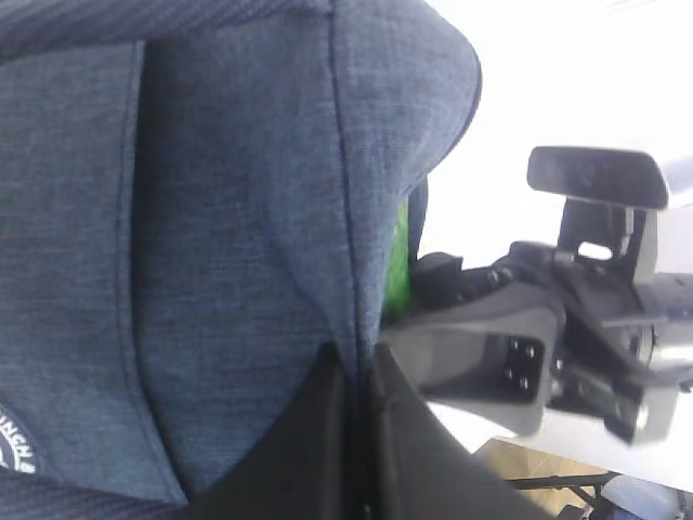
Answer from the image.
**Question:** Which of these two is further from the camera: the spot at pixel (x=330, y=467), the spot at pixel (x=316, y=293)?
**Answer:** spot at pixel (x=316, y=293)

**Question:** Give me the range from the camera to the spot at pixel (x=487, y=144). Give it in centimeters. Number only.
**Answer:** 56.6

**Question:** How far is the spot at pixel (x=632, y=33) from where the picture was taken (centimeters)? Number only.
**Answer:** 76.9

**Question:** the depth at the spot at pixel (x=290, y=369) (centimeters)? Number only.
**Answer:** 11.8

